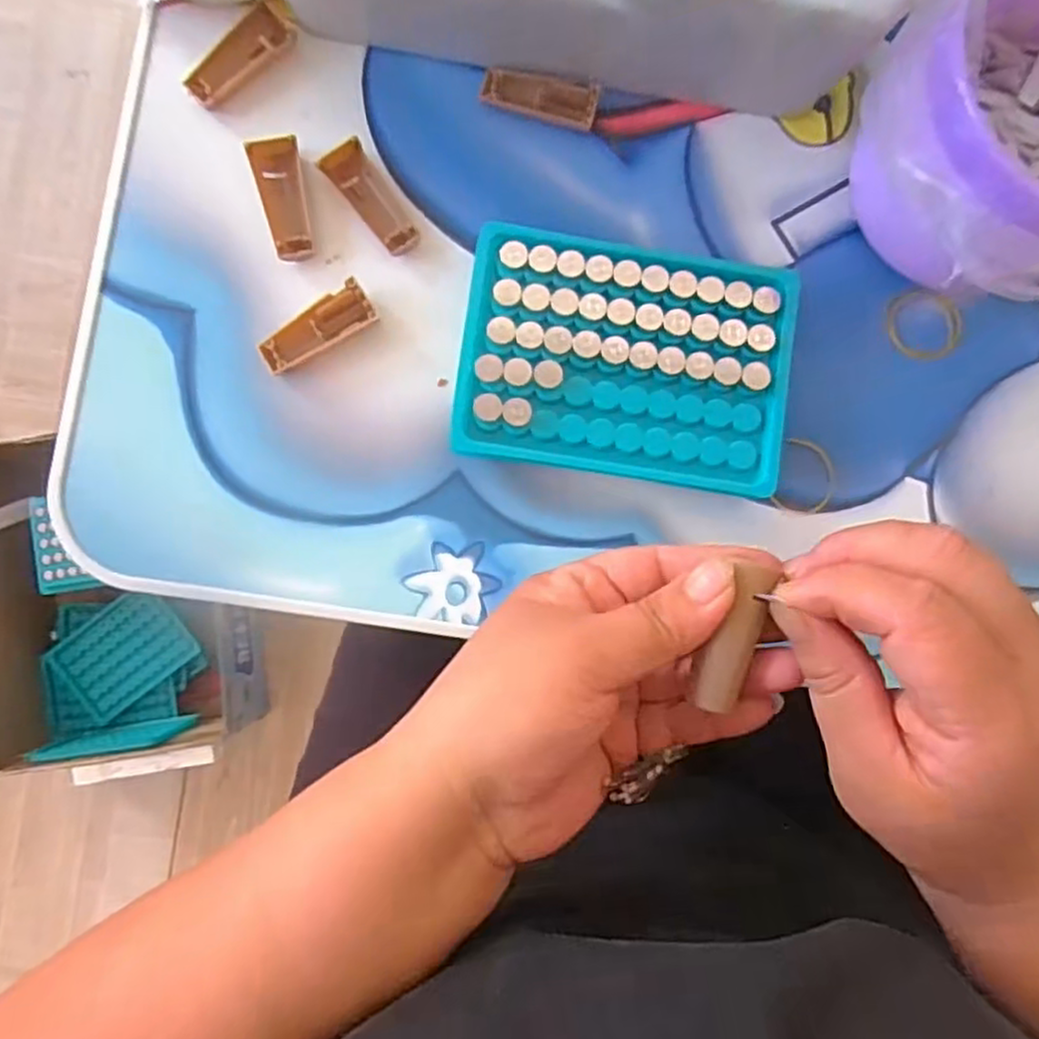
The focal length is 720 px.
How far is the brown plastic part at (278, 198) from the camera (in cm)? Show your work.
Edge pixels: (269, 138), (296, 261)
Real size: about 5.3 cm
Apparent size = sqrt((296 - 269)^2 + (261 - 138)^2) = 126 px
Distance = focal length * real size / apparent size = 720 * 5.3 / 126 = 30.3 cm
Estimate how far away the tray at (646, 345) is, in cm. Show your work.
Edge pixels: (462, 331), (790, 381)
Real size: about 13.6 cm
Apparent size = sqrt((790 - 462)^2 + (381 - 331)^2) = 332 px
Distance = focal length * real size / apparent size = 720 * 13.6 / 332 = 29.5 cm
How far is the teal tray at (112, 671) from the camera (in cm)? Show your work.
Edge pixels: (51, 724), (185, 624)
Real size: about 17.4 cm
Apparent size = sqrt((185 - 51)^2 + (724 - 624)^2) = 167 px
Distance = focal length * real size / apparent size = 720 * 17.4 / 167 = 75.0 cm
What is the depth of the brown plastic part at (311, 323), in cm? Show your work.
Edge pixels: (266, 364), (367, 296)
Real size: about 5.1 cm
Apparent size = sqrt((367 - 266)^2 + (364 - 296)^2) = 122 px
Distance = focal length * real size / apparent size = 720 * 5.1 / 122 = 30.1 cm
